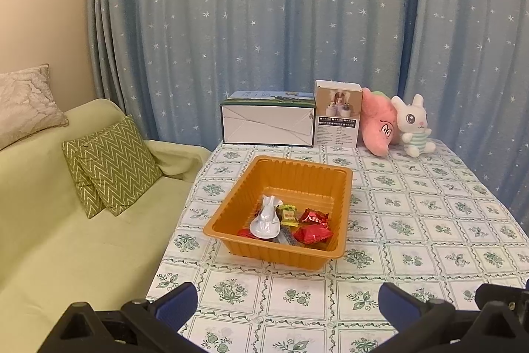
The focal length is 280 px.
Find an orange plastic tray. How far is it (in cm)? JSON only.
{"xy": [317, 187], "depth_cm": 59.6}
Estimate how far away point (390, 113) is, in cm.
75.2
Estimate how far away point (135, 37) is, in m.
1.039
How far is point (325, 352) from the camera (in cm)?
32.7
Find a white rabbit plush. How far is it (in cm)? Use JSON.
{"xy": [411, 118], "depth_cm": 71.8}
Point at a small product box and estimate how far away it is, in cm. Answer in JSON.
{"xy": [337, 100], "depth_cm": 72.5}
